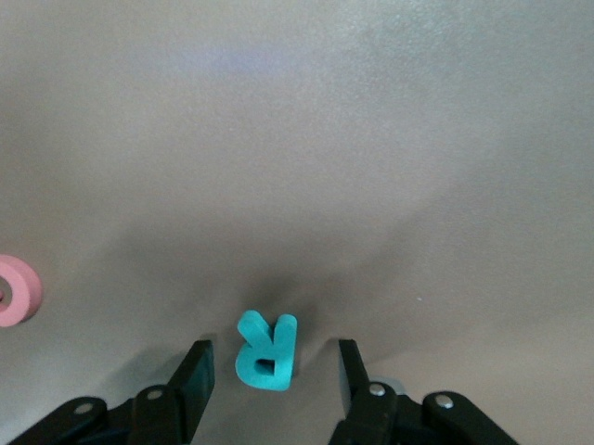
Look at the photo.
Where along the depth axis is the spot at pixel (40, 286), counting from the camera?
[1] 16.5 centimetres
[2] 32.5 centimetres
1

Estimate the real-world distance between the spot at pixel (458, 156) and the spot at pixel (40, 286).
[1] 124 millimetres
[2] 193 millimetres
2

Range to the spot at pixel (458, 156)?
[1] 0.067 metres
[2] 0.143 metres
2

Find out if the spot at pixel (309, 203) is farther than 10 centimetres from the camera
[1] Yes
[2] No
1

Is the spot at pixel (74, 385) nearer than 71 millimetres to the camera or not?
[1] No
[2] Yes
1

